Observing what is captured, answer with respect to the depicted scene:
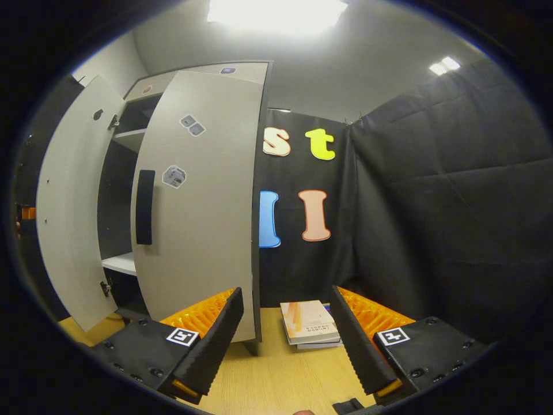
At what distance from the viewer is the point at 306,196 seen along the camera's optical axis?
1009mm

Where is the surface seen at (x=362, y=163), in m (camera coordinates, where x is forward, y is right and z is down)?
(1.037, 0.537, -0.316)

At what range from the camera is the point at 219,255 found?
389mm

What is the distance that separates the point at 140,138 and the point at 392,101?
130.9 centimetres

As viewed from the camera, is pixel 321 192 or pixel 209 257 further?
pixel 321 192

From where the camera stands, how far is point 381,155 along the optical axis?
87.8 cm

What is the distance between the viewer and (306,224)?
978 mm

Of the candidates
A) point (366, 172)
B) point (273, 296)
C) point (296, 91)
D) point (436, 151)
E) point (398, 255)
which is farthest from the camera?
point (296, 91)

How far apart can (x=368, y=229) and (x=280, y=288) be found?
605mm

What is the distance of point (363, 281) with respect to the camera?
86.3cm

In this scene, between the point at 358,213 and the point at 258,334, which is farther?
the point at 358,213

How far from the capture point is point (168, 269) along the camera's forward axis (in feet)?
1.144

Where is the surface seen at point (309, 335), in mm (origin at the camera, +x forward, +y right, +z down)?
(441, 99, 463)

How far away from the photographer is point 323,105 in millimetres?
1281

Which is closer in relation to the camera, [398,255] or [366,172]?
[398,255]

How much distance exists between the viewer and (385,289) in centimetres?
71.9

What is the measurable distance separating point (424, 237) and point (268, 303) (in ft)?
2.796

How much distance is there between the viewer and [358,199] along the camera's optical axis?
3.364 feet

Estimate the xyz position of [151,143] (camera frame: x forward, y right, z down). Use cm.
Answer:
(34.6, -30.9, -17.9)

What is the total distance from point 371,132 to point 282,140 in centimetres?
57.5

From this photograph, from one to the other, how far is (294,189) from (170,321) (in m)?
0.955

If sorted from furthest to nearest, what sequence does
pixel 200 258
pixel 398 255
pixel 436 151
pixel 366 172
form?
pixel 366 172 → pixel 398 255 → pixel 436 151 → pixel 200 258

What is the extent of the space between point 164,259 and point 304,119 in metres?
1.232
